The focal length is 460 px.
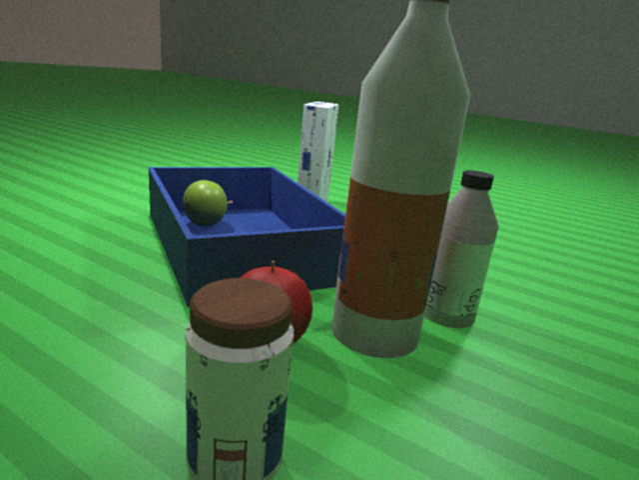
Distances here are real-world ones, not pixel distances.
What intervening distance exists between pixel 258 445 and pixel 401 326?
0.623ft

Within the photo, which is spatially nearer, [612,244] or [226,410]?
[226,410]

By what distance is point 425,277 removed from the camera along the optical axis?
0.400 meters

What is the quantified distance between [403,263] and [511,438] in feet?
0.501

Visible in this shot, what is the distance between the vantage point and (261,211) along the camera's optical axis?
2.531ft

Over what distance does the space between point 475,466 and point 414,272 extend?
0.151m

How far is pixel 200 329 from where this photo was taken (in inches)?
9.19

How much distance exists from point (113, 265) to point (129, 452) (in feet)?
0.958

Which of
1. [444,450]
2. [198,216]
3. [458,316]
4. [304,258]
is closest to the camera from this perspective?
[444,450]

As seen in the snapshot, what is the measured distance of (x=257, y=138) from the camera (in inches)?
58.77

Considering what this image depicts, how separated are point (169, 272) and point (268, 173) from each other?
291 millimetres

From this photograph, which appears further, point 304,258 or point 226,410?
point 304,258

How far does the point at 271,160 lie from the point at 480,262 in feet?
2.690

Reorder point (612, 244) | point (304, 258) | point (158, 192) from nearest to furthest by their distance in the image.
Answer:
point (304, 258), point (158, 192), point (612, 244)

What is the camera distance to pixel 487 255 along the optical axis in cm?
45.6

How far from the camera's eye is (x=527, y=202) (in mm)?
1035

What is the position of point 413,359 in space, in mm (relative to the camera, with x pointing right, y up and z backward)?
(87, -110, -419)

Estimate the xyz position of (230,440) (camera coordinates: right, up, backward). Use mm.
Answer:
(-49, -109, -248)

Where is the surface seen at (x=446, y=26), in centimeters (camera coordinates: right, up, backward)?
(9.7, 16.2, -34.5)

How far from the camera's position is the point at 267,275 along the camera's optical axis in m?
0.391

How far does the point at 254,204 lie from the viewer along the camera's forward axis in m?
0.776

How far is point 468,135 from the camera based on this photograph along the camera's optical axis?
2195 millimetres

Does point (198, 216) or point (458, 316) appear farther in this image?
point (198, 216)
